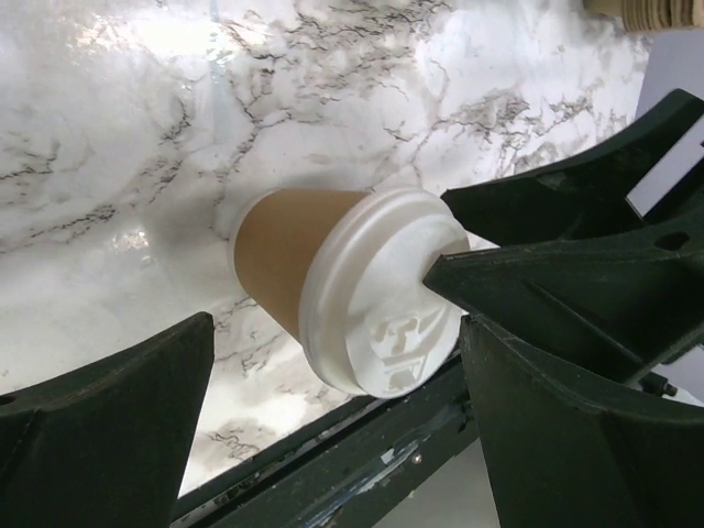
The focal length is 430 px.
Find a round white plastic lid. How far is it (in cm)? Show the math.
Position in the image: (377, 332)
Opposite edges: (368, 393), (398, 189)
Apparent size = √((398 − 368)² + (393 − 189)²) = 206 px
Physical size ≈ 8.1 cm
Depth = focal length × physical size / apparent size = 430 × 8.1 / 206 = 16.9 cm
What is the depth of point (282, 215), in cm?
19.7
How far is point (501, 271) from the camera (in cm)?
15.8
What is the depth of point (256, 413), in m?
0.271
